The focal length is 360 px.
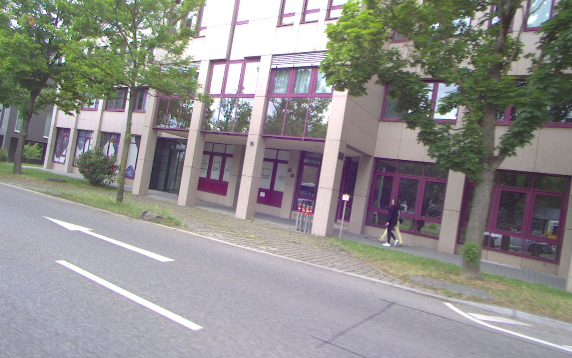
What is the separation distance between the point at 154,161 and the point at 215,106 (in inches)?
356

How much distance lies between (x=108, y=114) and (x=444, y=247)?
25.5m

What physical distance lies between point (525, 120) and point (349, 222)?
30.8 feet

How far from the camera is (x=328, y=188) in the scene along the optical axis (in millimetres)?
12902

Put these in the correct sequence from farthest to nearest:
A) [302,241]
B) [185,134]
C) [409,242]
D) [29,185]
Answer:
[185,134] → [29,185] → [409,242] → [302,241]

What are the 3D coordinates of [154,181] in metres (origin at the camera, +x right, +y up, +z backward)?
(-8.64, -0.13, -24.07)

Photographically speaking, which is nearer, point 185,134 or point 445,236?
point 445,236

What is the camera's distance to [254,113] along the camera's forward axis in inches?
601

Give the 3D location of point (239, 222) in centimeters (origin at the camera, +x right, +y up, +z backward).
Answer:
(-174, -155, -1357)

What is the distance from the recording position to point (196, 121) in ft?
56.7

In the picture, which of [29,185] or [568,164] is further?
[29,185]

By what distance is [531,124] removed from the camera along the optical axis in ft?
23.6

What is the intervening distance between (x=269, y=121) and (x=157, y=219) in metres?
6.37

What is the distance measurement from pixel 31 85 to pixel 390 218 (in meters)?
20.1

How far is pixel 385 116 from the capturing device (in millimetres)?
16405

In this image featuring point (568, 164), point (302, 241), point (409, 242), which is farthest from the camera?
point (409, 242)

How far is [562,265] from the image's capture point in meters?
11.4

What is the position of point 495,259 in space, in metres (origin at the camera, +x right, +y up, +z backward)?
(7.57, -2.80, -12.82)

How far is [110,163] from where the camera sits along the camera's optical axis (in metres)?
20.2

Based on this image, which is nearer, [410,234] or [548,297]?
[548,297]

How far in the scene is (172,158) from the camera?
24752 millimetres

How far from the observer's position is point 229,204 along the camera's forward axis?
19.8m

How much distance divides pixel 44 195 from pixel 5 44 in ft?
24.2
